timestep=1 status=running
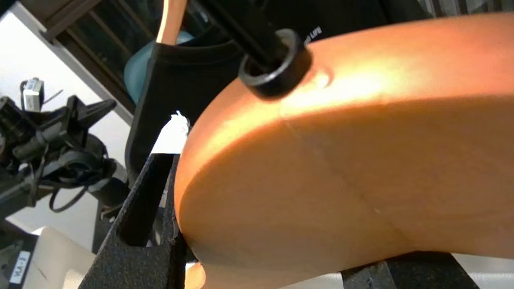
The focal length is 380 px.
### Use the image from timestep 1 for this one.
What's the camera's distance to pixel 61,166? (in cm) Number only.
66.9

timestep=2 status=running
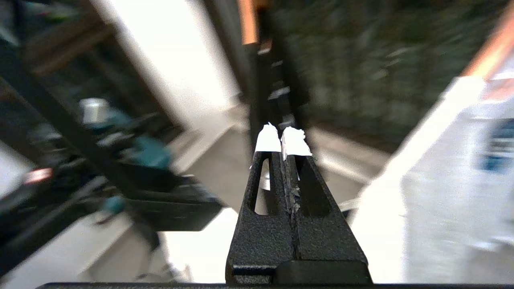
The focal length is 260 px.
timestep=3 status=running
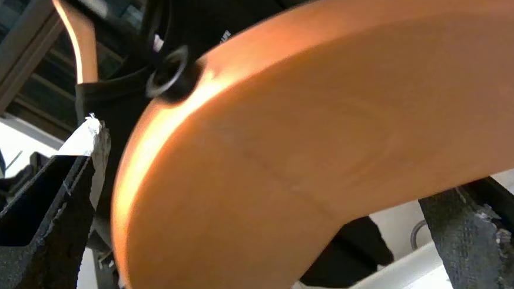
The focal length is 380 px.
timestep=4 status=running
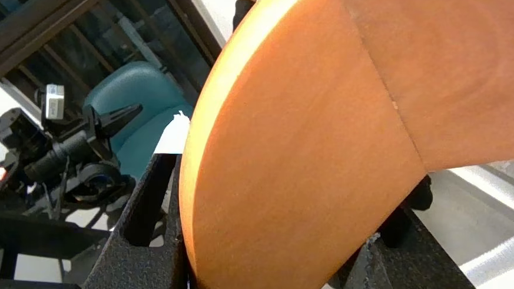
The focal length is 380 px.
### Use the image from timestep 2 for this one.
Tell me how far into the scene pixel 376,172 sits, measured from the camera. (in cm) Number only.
124.1

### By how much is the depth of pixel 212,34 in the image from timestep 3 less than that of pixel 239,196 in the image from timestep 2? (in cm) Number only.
122.2

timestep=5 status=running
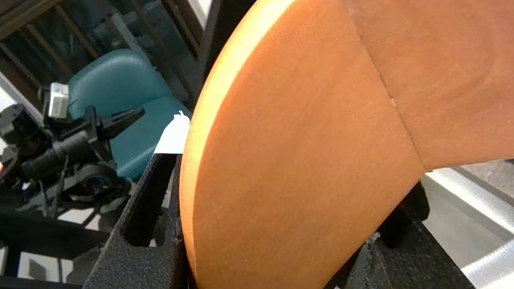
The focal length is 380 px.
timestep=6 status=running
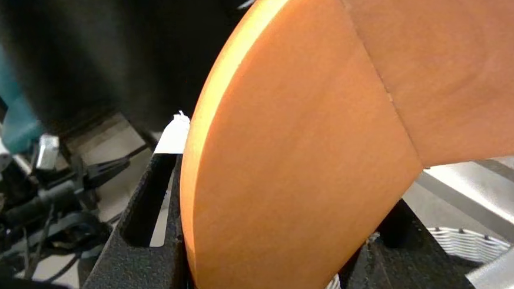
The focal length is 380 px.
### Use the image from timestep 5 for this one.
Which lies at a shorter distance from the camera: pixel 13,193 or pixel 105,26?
pixel 13,193

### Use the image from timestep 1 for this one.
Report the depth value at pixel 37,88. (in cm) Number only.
59.3

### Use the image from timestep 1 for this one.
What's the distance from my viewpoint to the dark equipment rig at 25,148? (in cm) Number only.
64.5

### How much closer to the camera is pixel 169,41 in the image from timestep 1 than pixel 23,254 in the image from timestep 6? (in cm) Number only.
16.3

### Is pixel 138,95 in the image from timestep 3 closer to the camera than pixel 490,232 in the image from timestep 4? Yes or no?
Yes.

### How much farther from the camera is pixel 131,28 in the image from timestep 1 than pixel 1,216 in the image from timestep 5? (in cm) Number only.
127.9

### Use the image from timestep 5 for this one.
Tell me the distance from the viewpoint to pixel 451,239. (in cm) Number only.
130.7

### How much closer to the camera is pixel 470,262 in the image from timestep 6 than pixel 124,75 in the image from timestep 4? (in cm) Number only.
83.0

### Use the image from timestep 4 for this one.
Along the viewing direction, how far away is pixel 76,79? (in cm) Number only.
154.5

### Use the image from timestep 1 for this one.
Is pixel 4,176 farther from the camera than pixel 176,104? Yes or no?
Yes.

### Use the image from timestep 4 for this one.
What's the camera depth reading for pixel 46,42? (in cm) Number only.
142.5

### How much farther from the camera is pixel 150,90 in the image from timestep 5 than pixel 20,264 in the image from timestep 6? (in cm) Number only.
95.2

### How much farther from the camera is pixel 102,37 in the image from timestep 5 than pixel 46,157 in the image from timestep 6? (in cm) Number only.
98.1

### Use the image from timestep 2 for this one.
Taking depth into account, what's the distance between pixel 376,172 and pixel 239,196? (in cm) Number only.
86.0

